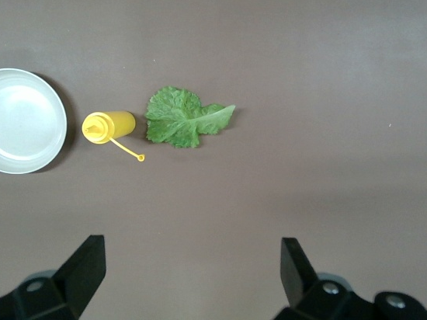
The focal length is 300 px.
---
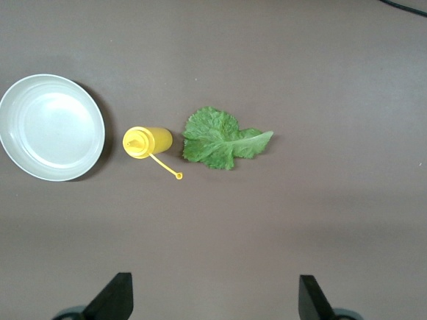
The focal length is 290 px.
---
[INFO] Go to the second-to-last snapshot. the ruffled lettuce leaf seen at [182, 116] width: 5.7 inches
